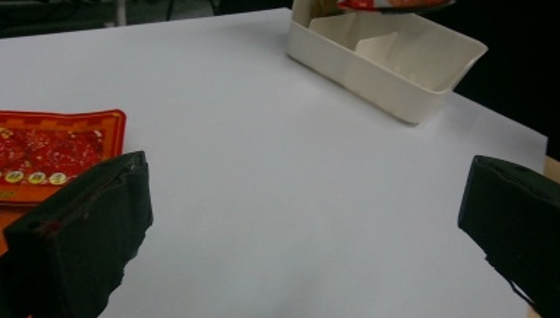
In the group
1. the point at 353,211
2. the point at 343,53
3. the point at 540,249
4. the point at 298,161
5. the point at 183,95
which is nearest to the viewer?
the point at 540,249

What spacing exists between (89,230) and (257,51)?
1.353 ft

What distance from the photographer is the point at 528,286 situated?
6.9cm

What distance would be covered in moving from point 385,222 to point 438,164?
128 millimetres

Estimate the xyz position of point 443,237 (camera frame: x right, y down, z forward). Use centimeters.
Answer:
(13.1, 6.3, 25.4)

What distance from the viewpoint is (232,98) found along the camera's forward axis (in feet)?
1.09

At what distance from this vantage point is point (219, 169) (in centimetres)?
24.7

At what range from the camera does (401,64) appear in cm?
47.2

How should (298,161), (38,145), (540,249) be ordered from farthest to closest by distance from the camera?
(298,161) > (38,145) > (540,249)

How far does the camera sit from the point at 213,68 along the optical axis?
37.0 cm

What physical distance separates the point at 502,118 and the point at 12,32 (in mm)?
1945

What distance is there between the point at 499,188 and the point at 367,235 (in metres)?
0.17

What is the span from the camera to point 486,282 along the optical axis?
230mm

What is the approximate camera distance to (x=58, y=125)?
0.21m

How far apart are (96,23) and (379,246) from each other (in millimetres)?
2034

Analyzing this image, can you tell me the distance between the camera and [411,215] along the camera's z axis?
26.4 cm

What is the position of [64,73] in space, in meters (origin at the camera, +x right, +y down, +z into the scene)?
(-0.204, -0.081, 0.290)

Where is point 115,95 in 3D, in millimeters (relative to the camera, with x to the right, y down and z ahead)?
(-152, -59, 284)

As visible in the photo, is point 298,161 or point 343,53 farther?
point 343,53

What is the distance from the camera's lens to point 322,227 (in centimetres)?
23.0

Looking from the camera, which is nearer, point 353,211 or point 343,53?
point 353,211

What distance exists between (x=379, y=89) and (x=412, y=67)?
0.406ft
